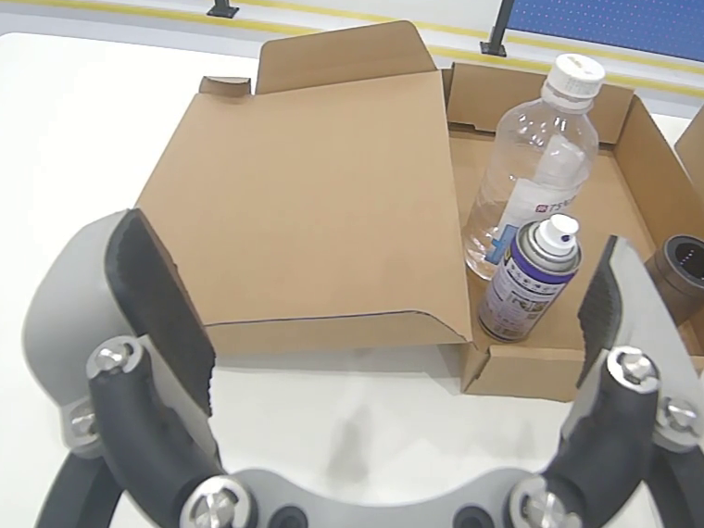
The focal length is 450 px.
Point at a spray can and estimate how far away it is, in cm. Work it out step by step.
Pixel: (543, 257)
Edge pixels: (503, 261), (560, 292)
Apparent size = sqrt((560 - 503)**2 + (292 - 261)**2) = 65 px
Real size ~ 3.9 cm
Distance = focal length * real size / apparent size = 450 * 3.9 / 65 = 27.0 cm
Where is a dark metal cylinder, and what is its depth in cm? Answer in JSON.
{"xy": [687, 271], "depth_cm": 32.3}
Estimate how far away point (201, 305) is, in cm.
30.1
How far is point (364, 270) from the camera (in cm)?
30.4
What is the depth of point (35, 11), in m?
2.187
